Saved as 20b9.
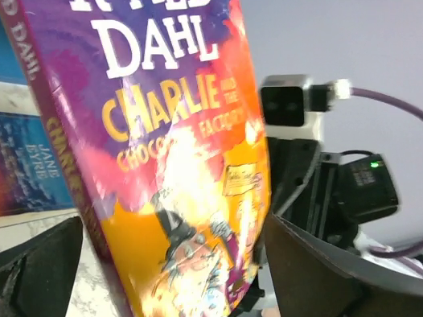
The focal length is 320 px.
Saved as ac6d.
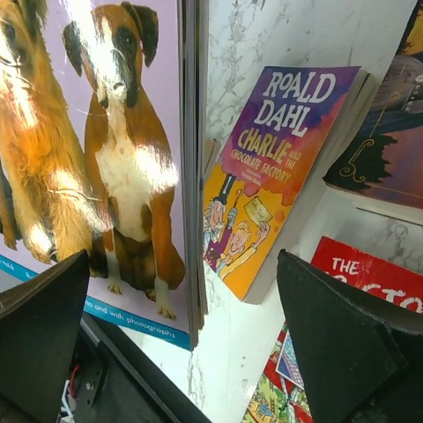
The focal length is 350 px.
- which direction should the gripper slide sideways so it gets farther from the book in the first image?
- right
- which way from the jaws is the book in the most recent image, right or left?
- right
